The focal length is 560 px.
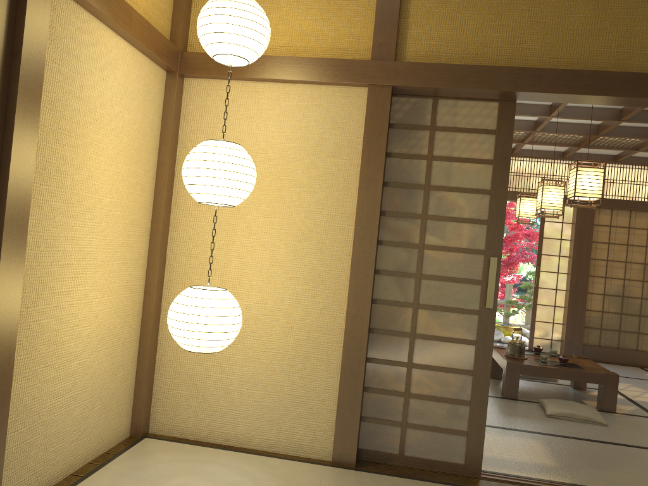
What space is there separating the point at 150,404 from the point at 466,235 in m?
2.20

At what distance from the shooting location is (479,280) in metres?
3.35

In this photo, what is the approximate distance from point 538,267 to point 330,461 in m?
6.00

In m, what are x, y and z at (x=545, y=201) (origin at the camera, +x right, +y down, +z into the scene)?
(2.26, -0.42, 5.71)

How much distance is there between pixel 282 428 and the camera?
3.37 meters

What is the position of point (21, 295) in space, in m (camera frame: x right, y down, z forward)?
(-1.25, 0.22, 2.33)

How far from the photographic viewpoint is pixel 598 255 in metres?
8.17

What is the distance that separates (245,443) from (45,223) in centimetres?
178

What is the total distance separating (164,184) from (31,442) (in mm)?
1582

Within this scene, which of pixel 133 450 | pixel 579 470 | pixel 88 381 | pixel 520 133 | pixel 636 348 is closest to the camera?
pixel 88 381

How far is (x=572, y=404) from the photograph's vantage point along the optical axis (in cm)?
498

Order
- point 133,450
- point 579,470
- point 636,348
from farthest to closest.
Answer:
point 636,348, point 579,470, point 133,450

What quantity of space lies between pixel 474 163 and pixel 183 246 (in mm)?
1853

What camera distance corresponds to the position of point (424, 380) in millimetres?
3378

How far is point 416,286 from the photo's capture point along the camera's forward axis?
339cm

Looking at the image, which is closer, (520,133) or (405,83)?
(405,83)

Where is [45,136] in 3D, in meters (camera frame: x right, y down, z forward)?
(-1.18, -0.45, 2.38)

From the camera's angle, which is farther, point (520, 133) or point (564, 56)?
point (520, 133)

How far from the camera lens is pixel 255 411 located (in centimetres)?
340

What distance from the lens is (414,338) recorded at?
339 centimetres

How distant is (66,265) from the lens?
2.61m

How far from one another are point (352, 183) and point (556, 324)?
20.3 feet

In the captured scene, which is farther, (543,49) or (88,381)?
(543,49)
